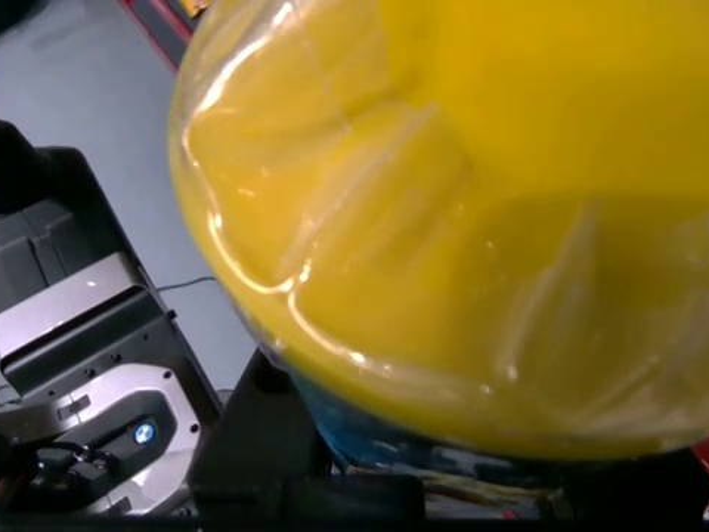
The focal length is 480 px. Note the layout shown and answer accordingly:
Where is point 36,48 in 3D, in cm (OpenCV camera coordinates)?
(-141.5, -97.4, 223.9)

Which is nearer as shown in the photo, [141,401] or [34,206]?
[141,401]

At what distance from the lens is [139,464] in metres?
0.444

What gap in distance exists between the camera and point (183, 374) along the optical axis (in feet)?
1.549

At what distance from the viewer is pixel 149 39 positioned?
6.748 feet

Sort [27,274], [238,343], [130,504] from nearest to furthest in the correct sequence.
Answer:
[130,504] → [27,274] → [238,343]

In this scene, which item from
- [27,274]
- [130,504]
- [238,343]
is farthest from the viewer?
[238,343]

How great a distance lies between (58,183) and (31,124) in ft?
5.794

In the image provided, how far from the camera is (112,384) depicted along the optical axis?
0.464 meters

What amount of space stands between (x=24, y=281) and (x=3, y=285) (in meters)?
0.021

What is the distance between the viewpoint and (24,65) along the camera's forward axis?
7.214 ft

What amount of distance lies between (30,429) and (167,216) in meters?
1.259

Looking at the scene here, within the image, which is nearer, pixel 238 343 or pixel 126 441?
pixel 126 441

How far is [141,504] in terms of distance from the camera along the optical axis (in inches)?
16.80

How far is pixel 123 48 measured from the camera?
2.094 meters

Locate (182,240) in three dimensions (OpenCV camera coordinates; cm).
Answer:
(-53.8, -8.0, 155.7)

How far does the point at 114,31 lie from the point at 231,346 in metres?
1.641

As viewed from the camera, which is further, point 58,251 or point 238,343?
point 238,343

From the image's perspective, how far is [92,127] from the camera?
6.278 ft

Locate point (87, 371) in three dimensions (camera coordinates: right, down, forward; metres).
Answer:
(-0.258, 0.103, 0.485)

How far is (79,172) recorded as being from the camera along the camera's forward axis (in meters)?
0.595

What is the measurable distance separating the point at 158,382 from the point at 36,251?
0.212 m

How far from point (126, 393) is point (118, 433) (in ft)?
0.119
